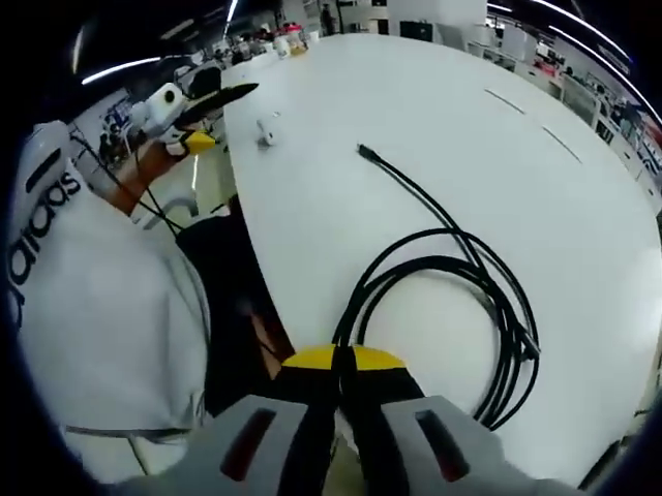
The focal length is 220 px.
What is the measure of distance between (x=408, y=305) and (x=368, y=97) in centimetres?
35.4

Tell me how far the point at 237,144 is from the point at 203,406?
0.425 metres

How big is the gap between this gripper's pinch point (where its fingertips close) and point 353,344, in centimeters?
1.4

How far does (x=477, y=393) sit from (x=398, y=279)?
0.108 m

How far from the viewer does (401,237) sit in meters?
0.175

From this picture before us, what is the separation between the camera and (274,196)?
8.53 inches

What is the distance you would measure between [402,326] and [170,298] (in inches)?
11.66

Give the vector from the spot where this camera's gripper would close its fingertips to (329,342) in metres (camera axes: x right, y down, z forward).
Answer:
(-0.020, 0.008, 0.015)

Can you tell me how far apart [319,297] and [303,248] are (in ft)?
0.148

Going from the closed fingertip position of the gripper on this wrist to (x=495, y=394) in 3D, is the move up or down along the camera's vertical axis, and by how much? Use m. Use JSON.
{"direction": "down", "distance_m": 0.050}

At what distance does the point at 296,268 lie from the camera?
17.4cm

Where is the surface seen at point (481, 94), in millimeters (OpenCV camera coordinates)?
(313, -355, 318)

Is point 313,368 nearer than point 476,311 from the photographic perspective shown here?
Yes

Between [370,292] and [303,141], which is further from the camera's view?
[303,141]

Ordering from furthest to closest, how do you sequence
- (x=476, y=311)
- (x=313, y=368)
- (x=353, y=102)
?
(x=353, y=102) > (x=476, y=311) > (x=313, y=368)

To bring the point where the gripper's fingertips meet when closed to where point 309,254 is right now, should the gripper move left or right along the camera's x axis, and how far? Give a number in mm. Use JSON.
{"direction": "left", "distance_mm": 38}

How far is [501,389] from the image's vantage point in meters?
0.105

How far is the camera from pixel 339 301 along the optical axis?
0.156 metres

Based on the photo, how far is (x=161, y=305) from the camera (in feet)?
0.689

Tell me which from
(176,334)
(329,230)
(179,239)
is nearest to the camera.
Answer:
(329,230)

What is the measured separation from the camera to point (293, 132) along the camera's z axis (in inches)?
10.97

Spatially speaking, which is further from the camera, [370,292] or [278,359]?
[278,359]

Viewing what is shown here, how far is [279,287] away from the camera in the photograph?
0.549 ft

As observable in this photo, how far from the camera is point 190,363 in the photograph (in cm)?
22.8

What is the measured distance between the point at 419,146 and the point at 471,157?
67 millimetres

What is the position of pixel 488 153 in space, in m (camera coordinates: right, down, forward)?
(0.190, -0.128, 0.216)

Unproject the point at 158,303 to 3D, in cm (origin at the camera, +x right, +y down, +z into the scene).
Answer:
(-24.3, 6.8, 20.6)
